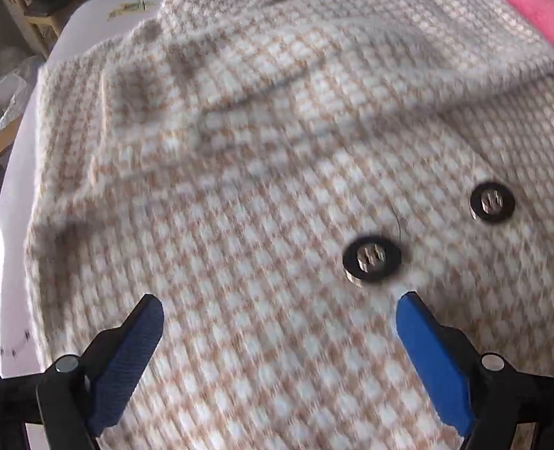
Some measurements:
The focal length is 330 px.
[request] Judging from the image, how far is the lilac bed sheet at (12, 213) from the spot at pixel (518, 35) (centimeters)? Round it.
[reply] 44 centimetres
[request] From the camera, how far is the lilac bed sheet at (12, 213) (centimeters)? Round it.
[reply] 18 centimetres
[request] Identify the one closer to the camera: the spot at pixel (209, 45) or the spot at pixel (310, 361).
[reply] The spot at pixel (310, 361)
